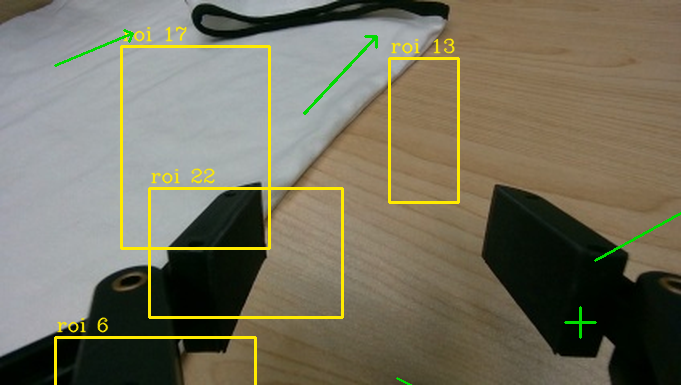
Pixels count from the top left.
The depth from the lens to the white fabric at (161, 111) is twenty centimetres.
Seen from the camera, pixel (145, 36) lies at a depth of twenty-six centimetres.
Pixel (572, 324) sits seven centimetres from the camera.
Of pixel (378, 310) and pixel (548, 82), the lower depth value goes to pixel (378, 310).
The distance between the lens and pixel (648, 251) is twelve centimetres.
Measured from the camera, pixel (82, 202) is sixteen centimetres away.
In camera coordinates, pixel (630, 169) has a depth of fourteen centimetres.
